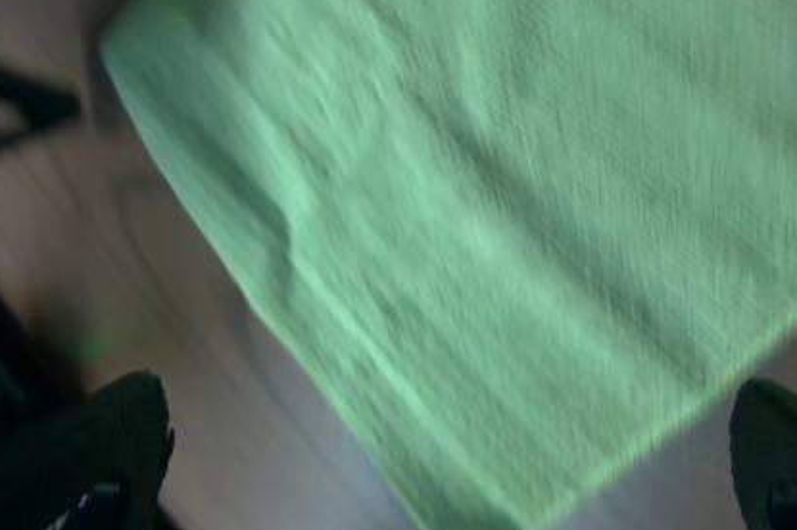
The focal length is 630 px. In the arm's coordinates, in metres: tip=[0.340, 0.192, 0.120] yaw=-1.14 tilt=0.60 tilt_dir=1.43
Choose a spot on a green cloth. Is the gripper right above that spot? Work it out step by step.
Green cloth: at (561, 98)
Going straight down, the gripper lands at: (641, 260)
Error right in the picture ~ -0.029 m
Error up in the picture ~ 0.053 m
Picture right, in the arm's axes = (cos(yaw), sin(yaw)) = (cos(-1.14), sin(-1.14)) = (0.418, -0.909)
Picture up, in the arm's axes = (-sin(yaw), cos(yaw)) = (0.909, 0.418)
Move = error right * picture right + error up * picture up = -0.029 * (0.418, -0.909) + 0.053 * (0.909, 0.418) = (0.036, 0.049) m
Target = tip + move = (0.340, 0.192) + (0.036, 0.049) = (0.376, 0.241) m
Distance to move = sqrt(0.036**2 + 0.049**2) = 0.061 m
Lined up (within 0.02 m)? 0.061 >= 0.02, so no
